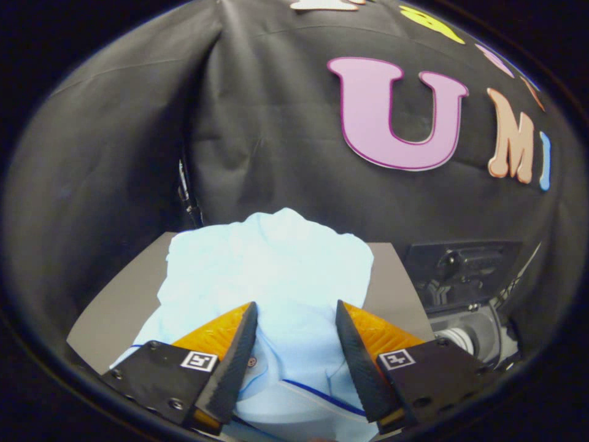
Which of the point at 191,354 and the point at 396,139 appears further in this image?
the point at 396,139

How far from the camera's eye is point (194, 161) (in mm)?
411

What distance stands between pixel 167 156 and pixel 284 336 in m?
0.391

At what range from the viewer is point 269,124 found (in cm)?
37.9

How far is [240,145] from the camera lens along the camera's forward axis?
0.399m

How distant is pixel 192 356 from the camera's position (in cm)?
6.0

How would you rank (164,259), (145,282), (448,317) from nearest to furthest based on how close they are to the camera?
(145,282)
(164,259)
(448,317)

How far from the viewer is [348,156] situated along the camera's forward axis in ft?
1.330

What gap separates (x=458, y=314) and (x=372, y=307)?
16.37 inches

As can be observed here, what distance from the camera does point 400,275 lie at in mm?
202

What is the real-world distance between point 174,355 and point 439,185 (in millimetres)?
552

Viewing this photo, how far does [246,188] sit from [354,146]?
26.5 cm

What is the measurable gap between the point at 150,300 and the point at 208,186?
13.65 inches

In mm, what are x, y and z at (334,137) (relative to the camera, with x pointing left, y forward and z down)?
(-83, 386, -204)

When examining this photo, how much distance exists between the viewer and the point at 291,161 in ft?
1.406

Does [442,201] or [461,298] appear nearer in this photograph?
[461,298]

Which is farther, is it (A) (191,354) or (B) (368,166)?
(B) (368,166)

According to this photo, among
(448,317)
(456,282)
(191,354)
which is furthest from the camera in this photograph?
(448,317)

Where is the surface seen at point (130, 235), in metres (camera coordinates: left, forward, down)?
(0.259, 0.240, 0.022)

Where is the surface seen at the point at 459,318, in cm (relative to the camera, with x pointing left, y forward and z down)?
(-43.3, 33.0, 29.1)

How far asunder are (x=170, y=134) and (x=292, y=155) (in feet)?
0.869

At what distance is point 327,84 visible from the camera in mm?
317

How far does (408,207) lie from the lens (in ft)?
1.452
